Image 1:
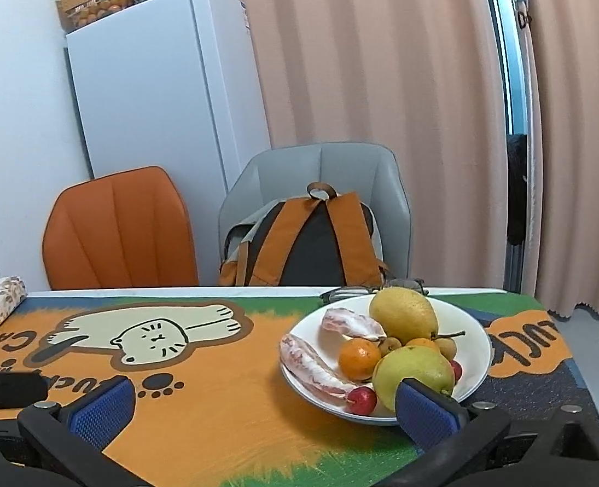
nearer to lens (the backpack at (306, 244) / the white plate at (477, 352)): The white plate.
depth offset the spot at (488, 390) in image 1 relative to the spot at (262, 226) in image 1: -56.9 centimetres.
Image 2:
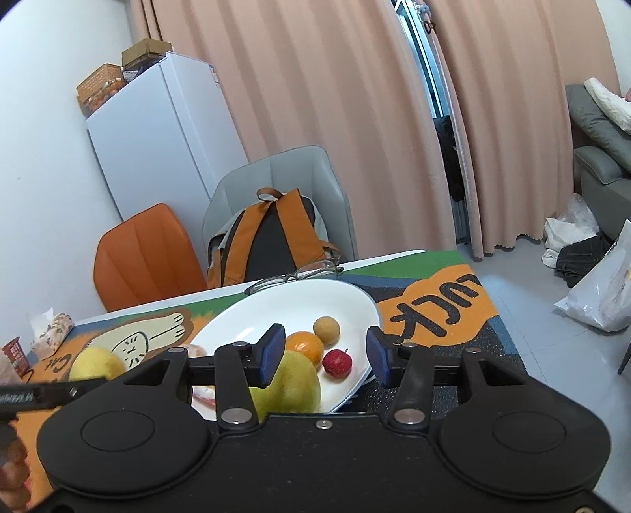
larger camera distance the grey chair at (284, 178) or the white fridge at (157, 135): The white fridge.
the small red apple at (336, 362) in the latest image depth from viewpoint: 22.6 centimetres.
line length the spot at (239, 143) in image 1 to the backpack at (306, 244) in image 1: 51.6 centimetres.
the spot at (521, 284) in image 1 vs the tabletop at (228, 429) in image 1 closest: The tabletop at (228, 429) in image 1.
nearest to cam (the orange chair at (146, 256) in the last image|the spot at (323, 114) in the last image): The orange chair at (146, 256) in the last image.
